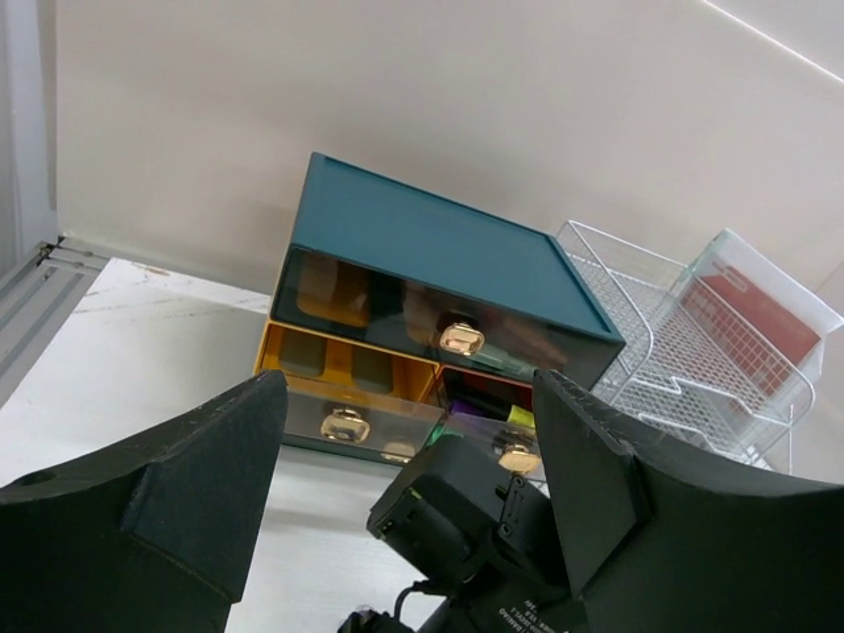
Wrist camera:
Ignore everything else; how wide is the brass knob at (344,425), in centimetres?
approximately 3.8 centimetres
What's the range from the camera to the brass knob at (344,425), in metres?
approximately 0.419 metres
